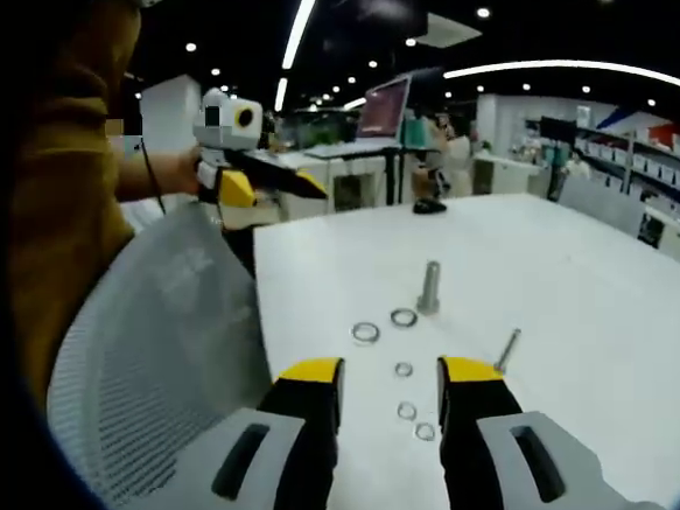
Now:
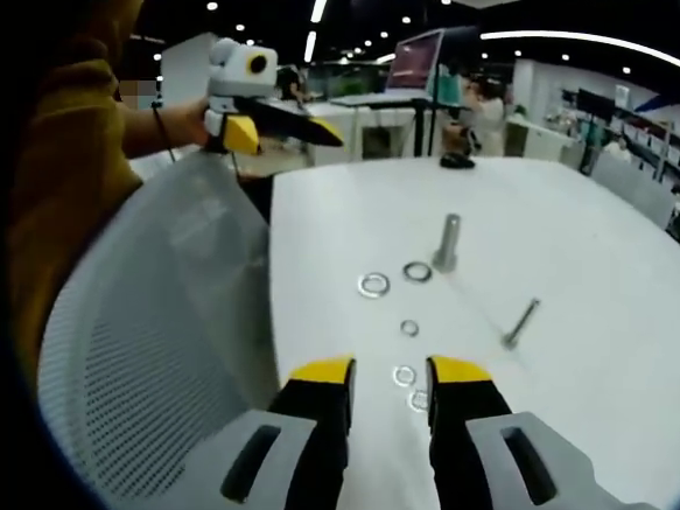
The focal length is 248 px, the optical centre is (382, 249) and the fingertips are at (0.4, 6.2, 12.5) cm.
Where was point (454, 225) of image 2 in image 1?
[434, 271]
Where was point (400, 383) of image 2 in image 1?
[402, 419]
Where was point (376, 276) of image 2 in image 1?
[365, 325]
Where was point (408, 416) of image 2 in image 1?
[415, 446]
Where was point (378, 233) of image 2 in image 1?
[362, 284]
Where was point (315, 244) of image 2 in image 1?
[302, 297]
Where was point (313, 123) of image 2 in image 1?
[300, 177]
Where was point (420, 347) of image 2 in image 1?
[416, 385]
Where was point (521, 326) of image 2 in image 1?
[508, 353]
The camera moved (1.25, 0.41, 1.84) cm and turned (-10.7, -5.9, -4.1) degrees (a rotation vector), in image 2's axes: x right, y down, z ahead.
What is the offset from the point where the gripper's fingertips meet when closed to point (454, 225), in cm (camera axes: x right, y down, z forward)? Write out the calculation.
Same point in image 1: (434, 271)
Lens distortion: small
With the camera's turn undone = (434, 271) rotated by (10.7, 5.9, 4.1) degrees = (461, 229)
Parallax in x = 461 − 454 = 7 px, too small to triangulate
Depth ≈ 25.7 cm
Right of the camera ≈ 7.7 cm
Down from the camera ≈ -2.5 cm
From the fingertips = (right, down, depth) − fingertips = (7.7, -2.5, 25.7) − (0.4, 6.2, 12.5) = (7.3, -8.7, 13.2) cm
If I closed now, would that point be between the fingertips? no
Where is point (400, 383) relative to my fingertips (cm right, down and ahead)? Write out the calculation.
Same point in image 1: (402, 419)
Lens distortion: too large to triangulate
Depth ≈ 17.7 cm
Right of the camera ≈ 1.4 cm
Down from the camera ≈ 10.7 cm
From the fingertips = (right, down, depth) − fingertips = (1.4, 10.7, 17.7) − (0.4, 6.2, 12.5) = (1.0, 4.5, 5.2) cm
If I closed now, would that point be between the fingertips? no
